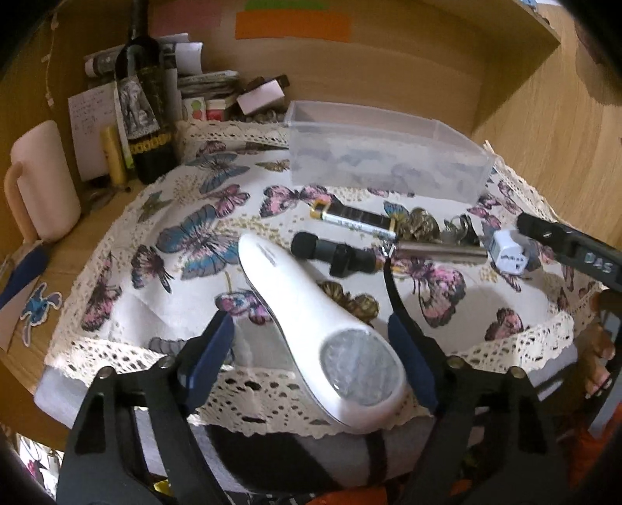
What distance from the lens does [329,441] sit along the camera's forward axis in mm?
81

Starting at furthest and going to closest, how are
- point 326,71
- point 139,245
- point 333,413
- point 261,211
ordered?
point 326,71 > point 261,211 > point 139,245 > point 333,413

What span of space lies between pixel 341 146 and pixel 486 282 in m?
0.187

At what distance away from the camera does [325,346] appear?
0.095 m

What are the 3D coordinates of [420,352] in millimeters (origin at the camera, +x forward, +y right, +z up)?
(76, 40, -38)

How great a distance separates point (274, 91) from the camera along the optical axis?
31.3 centimetres

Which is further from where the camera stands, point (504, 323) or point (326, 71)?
point (326, 71)

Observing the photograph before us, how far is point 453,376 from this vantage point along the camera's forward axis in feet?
0.204

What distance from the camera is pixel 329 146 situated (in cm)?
22.2

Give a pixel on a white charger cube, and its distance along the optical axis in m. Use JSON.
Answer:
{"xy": [505, 256], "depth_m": 0.166}

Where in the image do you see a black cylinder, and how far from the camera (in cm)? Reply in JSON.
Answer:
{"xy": [334, 255], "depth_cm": 16.1}

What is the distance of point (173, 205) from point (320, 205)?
148mm

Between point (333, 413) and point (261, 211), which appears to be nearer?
point (333, 413)

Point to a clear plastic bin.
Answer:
(385, 155)

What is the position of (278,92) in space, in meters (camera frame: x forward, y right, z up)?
(0.315, -0.051, 0.250)

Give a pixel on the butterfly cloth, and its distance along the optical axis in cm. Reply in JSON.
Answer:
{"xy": [187, 241], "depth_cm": 17.6}

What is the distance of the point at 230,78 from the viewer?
26.3cm

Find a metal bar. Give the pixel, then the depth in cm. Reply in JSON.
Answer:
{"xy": [439, 251], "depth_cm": 17.7}

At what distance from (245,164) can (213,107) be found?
0.395ft

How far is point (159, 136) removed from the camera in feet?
0.789

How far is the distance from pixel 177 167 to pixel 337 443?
0.338 m

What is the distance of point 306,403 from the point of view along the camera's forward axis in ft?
0.315

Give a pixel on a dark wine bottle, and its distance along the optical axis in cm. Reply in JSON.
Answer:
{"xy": [144, 105], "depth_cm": 20.0}
